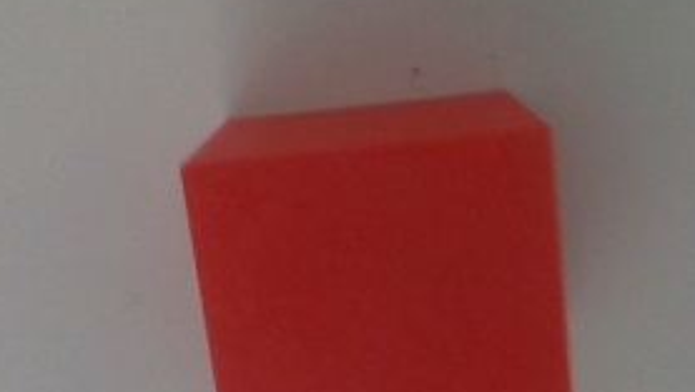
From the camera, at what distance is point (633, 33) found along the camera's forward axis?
0.190 metres

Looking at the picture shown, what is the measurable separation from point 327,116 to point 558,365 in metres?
0.060

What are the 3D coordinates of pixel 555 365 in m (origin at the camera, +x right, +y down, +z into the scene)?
(0.027, 0.022, 0.144)

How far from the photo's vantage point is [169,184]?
19.4 cm

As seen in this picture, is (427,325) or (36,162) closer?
(427,325)

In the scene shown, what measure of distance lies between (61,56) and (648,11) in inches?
3.81

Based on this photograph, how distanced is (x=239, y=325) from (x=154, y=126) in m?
0.059

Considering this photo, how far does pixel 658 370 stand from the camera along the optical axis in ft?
0.647

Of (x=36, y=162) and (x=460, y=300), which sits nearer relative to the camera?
(x=460, y=300)

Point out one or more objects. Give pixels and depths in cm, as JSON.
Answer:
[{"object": "red cube", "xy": [385, 300], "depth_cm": 14.3}]

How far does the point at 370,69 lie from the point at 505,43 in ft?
0.075

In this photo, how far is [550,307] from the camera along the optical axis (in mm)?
143

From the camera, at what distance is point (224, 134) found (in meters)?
0.176

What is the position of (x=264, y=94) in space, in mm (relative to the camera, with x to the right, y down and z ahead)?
(-14, -17, 192)

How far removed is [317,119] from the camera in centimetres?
18.1

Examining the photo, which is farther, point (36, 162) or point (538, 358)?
point (36, 162)

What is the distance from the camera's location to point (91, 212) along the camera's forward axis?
19.6cm

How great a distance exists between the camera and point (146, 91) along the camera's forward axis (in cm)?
19.2
